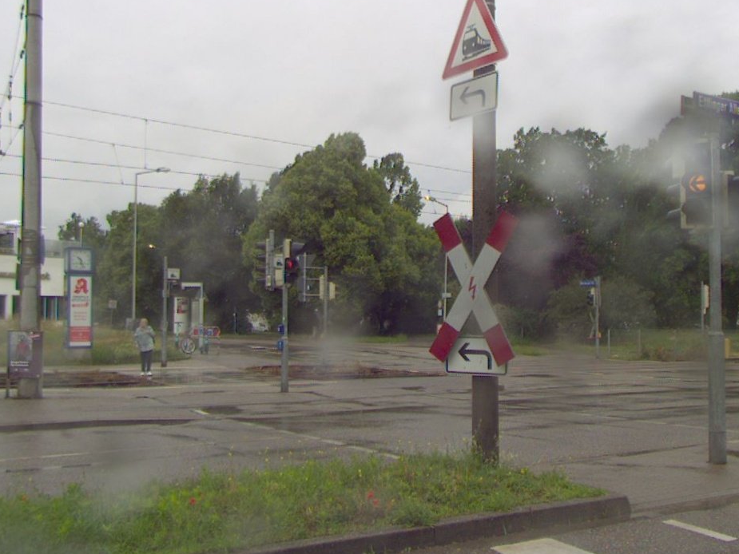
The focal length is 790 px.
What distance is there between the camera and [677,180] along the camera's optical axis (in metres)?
8.17

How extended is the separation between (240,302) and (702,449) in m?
71.1

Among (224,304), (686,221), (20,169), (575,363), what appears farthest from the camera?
(224,304)

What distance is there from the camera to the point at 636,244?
52416mm

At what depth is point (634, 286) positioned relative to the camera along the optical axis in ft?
173

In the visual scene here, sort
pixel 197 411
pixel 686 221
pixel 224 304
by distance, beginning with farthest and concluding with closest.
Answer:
pixel 224 304 > pixel 197 411 > pixel 686 221

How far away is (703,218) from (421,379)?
3.64 meters

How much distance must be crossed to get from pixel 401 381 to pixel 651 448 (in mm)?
3466

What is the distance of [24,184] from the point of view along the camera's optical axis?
15.2 metres

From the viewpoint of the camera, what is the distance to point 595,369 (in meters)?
6.47

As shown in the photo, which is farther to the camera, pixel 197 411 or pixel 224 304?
pixel 224 304

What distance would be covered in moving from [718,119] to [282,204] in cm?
5283

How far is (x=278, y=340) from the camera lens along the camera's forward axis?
17529mm

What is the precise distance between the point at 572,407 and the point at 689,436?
394 centimetres

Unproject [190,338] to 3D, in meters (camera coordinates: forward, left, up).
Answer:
(31.96, 7.34, -2.42)

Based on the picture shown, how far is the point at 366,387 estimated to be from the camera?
6.67 meters

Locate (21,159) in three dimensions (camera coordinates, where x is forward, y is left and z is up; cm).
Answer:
(1516, 674, 219)

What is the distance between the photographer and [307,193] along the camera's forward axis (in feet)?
200

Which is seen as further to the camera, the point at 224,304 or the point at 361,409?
the point at 224,304

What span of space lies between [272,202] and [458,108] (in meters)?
54.4

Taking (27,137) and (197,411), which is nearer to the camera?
(197,411)

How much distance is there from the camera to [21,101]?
15.3 meters

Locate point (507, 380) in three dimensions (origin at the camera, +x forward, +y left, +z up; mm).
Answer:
(6545, -1145, -830)
